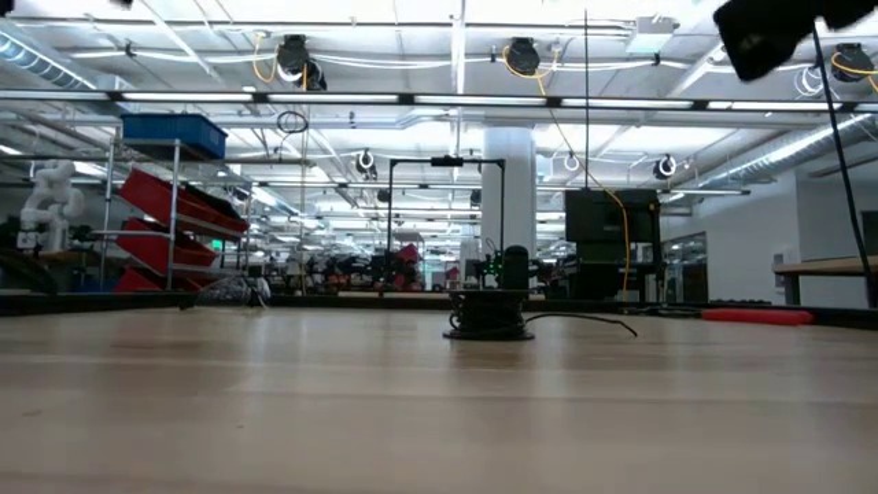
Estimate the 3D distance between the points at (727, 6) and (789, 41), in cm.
7.3
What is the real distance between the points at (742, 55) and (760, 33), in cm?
2.4
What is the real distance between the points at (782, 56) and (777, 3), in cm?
8.6
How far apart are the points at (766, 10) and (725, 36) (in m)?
0.115
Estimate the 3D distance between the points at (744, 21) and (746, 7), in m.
0.012
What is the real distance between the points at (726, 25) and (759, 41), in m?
0.033
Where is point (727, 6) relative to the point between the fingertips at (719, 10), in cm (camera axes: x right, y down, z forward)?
0.3, 0.0, -0.5
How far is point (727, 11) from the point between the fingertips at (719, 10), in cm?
0.6
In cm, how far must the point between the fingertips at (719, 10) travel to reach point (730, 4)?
0.7
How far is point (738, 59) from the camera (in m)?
0.399
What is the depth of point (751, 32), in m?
0.383
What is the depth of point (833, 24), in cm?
33.2
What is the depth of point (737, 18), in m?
0.310
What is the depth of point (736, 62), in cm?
40.2
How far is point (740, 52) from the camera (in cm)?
39.8
